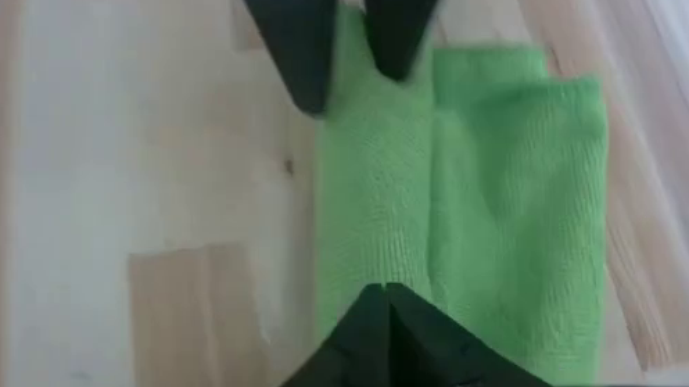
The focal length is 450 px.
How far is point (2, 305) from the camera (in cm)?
13.1
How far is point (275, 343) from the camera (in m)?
0.144
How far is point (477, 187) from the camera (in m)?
0.173
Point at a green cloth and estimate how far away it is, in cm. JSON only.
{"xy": [462, 153], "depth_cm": 17.7}
